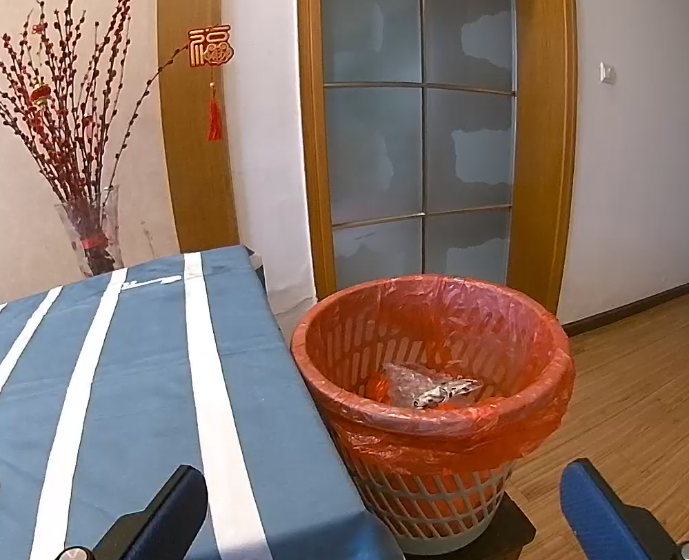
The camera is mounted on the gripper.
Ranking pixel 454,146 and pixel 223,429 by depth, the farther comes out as pixel 454,146.
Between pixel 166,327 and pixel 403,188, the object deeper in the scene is pixel 403,188.
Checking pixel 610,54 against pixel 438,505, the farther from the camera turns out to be pixel 610,54.
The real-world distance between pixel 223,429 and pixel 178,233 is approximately 87.7 cm.
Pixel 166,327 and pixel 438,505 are 35.3 cm apart.
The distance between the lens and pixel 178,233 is 106.1 cm.
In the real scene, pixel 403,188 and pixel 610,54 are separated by 110.1 cm, point to point.
